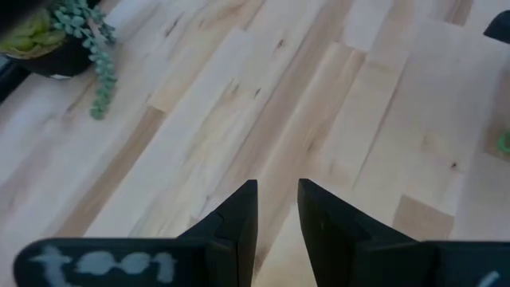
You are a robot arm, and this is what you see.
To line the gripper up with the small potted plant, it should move 24.3 cm to the left and 6.4 cm up.
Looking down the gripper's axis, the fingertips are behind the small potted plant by 21.4 cm.
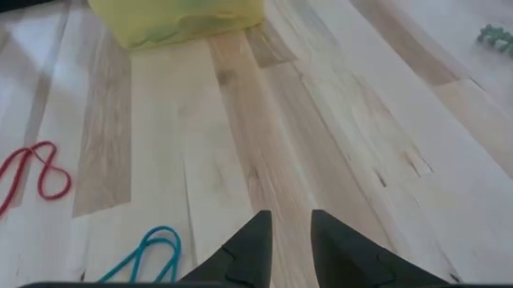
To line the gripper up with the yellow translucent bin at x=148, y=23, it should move 13.6 cm to the left and 8.9 cm up.
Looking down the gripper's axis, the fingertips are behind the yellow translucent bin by 26.5 cm.
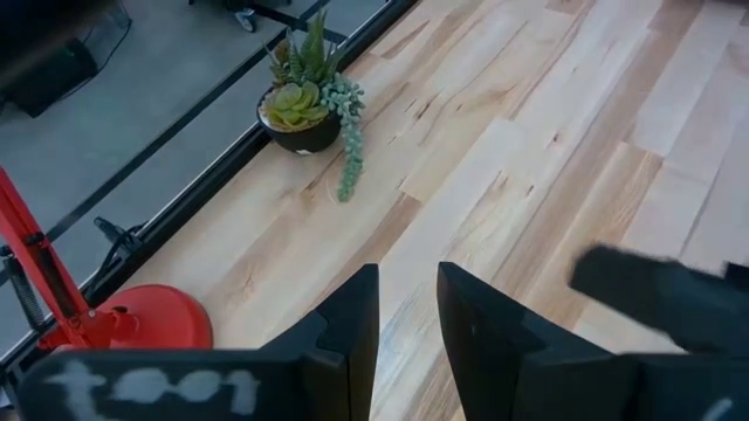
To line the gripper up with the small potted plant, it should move 8.4 cm to the left and 2.4 cm up.
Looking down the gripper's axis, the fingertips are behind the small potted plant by 33.4 cm.
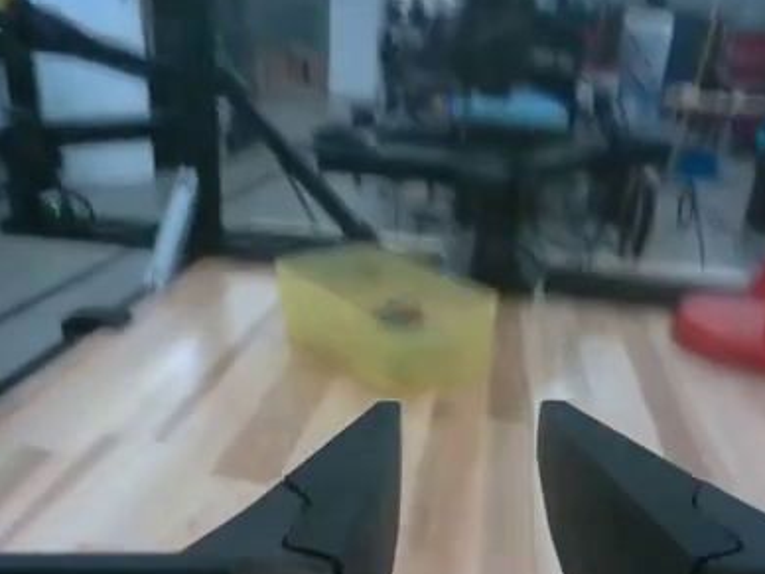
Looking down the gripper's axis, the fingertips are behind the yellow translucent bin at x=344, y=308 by 39.6 cm.
